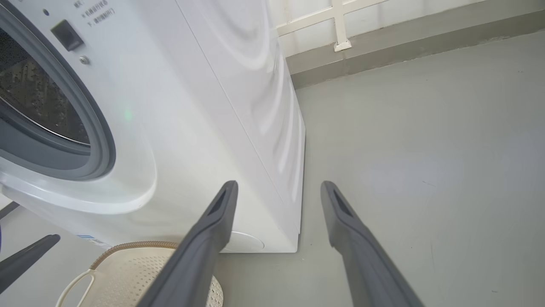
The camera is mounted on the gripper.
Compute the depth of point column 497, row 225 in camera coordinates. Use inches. 12.7
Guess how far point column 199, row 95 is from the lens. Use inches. 7.2
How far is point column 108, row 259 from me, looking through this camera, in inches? 16.2
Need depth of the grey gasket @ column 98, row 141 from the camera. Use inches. 10.1
